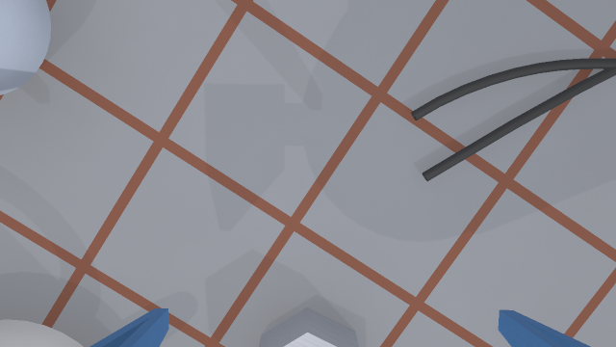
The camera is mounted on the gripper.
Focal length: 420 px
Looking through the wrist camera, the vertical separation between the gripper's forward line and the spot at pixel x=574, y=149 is 4 centimetres up.
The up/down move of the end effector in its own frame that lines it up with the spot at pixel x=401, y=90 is 7 centimetres up.
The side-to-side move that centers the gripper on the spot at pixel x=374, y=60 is 2 centimetres right.
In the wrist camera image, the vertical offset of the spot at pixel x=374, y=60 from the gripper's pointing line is 8 centimetres up.
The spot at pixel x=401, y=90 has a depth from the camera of 16 centimetres.
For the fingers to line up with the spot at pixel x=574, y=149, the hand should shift 10 centimetres right.
